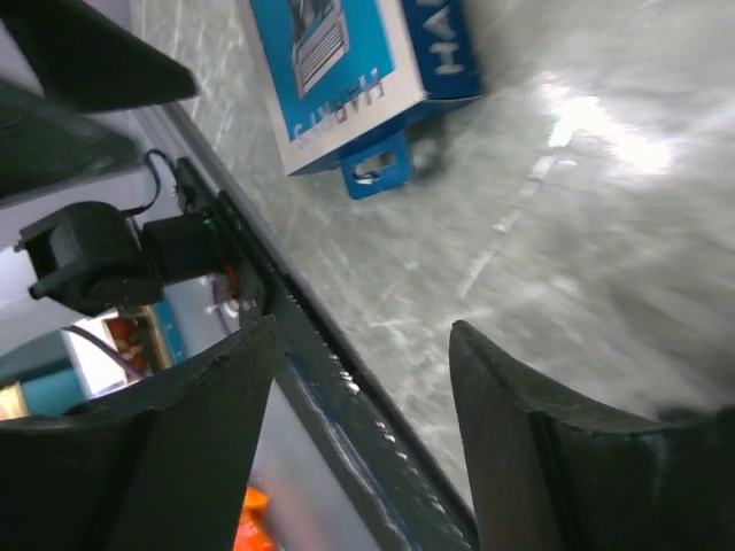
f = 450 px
What's the camera's distance to the surface at (417, 161)? about 0.217 meters
Say the depth of the surface at (531, 316). about 0.191 meters
Which would the camera see as farther away: the surface at (503, 60) or the surface at (153, 351)? the surface at (153, 351)
What's nearer the camera in this picture, the surface at (179, 150) or the surface at (448, 188)? the surface at (448, 188)
